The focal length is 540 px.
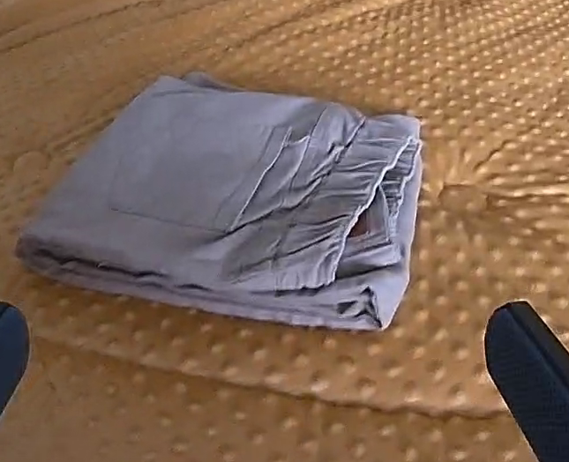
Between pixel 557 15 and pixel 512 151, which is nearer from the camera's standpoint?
pixel 512 151

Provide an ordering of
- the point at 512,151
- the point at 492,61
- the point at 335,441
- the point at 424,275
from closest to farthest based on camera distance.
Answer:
1. the point at 335,441
2. the point at 424,275
3. the point at 512,151
4. the point at 492,61

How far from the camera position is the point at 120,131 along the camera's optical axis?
41.1 centimetres

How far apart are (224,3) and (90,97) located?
21.6 centimetres

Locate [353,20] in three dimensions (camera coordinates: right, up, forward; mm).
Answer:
(77, 226, 553)

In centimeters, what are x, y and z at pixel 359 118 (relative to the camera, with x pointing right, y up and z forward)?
(5.6, 8.2, 39.2)

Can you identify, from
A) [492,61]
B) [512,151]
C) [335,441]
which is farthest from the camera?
[492,61]

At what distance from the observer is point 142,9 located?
2.031 feet

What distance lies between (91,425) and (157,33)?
43.9 centimetres

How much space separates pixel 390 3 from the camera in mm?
573

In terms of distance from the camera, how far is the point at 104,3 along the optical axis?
24.59 inches

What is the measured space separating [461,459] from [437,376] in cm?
5.0

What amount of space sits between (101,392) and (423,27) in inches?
18.37

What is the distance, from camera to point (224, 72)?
50.6 cm

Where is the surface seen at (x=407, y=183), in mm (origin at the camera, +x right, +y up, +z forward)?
(85, 31, 369)

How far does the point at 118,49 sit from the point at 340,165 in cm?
31.6

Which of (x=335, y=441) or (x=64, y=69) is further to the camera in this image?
(x=64, y=69)

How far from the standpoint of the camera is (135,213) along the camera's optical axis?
34.7 centimetres

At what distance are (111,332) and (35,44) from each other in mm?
433

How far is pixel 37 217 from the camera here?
352mm

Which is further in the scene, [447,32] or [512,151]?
[447,32]

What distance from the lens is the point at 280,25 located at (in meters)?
0.563

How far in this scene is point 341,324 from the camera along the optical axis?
306mm
